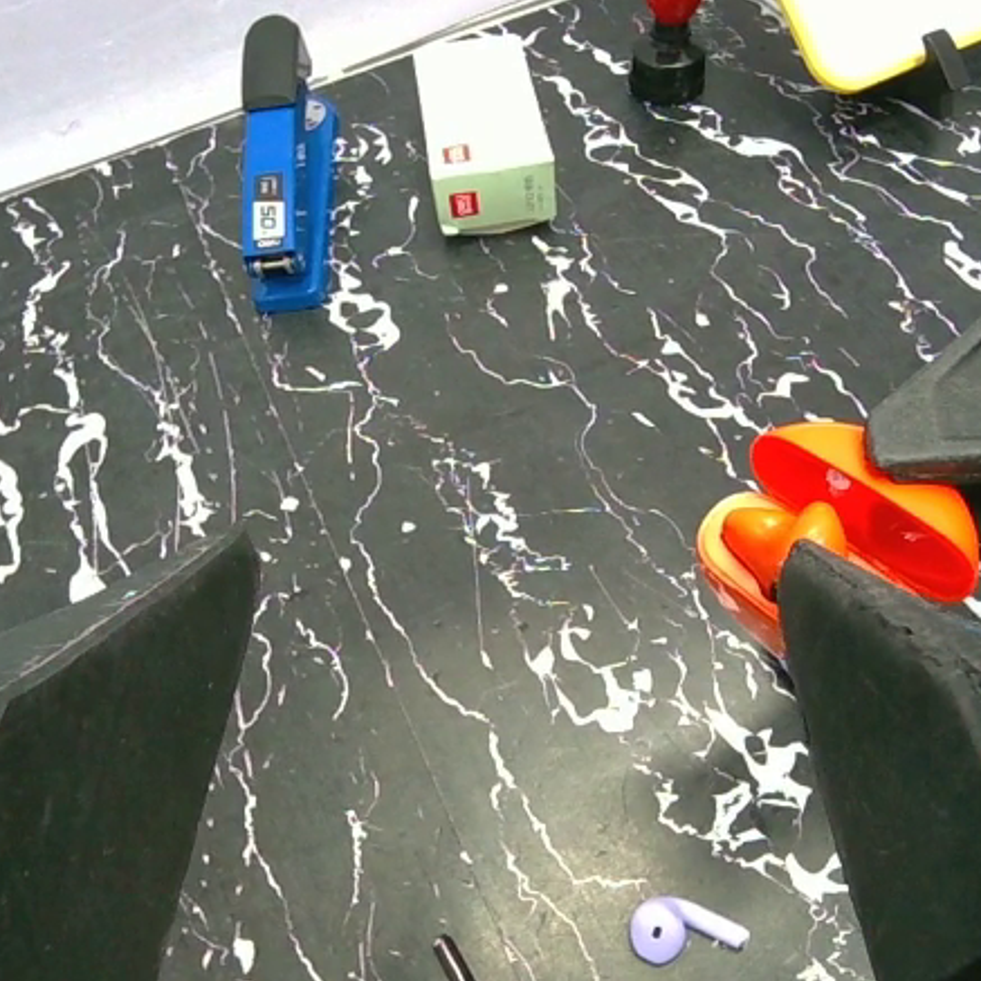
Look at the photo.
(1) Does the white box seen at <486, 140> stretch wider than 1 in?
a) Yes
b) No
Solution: a
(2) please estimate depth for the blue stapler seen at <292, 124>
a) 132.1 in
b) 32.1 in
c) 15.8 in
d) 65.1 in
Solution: c
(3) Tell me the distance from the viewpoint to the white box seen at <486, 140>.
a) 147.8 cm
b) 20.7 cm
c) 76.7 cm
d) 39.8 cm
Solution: d
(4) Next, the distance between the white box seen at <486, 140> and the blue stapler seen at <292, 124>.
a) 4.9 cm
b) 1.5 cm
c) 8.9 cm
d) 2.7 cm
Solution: c
